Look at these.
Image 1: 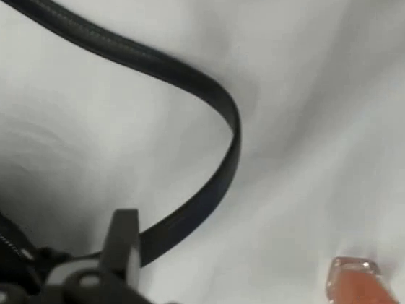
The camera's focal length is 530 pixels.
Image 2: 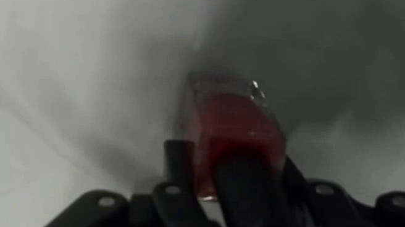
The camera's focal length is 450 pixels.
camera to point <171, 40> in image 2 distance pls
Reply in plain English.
That's 171mm.
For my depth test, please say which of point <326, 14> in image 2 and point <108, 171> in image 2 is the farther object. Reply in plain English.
Point <108, 171> in image 2, by depth.
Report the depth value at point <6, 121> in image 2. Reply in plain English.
About 190mm.
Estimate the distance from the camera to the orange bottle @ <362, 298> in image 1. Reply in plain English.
Estimated at 297mm.
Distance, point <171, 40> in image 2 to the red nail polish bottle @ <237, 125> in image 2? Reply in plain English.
About 47mm.
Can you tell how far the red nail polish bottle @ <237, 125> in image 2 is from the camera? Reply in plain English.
Somewhere near 145mm.
